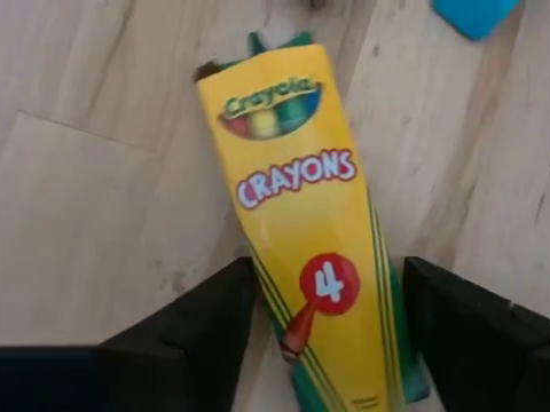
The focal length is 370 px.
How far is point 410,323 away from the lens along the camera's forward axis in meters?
0.098

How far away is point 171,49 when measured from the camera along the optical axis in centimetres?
11.0

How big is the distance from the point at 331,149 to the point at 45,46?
89 millimetres

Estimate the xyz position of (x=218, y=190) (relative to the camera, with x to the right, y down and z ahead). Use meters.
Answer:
(-0.016, -0.004, 0.108)

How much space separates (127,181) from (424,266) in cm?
8.5

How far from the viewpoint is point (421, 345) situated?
0.300 feet

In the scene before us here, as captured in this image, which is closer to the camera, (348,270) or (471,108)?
(348,270)

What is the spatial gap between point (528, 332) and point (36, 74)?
136 mm

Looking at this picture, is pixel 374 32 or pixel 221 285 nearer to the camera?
pixel 221 285

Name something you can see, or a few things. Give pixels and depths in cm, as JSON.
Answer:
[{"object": "yellow crayon box", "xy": [307, 218], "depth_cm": 8.9}]

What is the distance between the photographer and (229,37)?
111 millimetres

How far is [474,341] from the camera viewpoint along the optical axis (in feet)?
0.225

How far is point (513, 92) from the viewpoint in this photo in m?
0.112

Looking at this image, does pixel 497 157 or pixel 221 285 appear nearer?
pixel 221 285

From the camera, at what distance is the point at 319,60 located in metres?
0.093

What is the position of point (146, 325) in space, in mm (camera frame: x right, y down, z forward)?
(-22, 21, 65)

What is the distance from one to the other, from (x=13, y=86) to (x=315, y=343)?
11.0cm

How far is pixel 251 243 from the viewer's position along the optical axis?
92mm
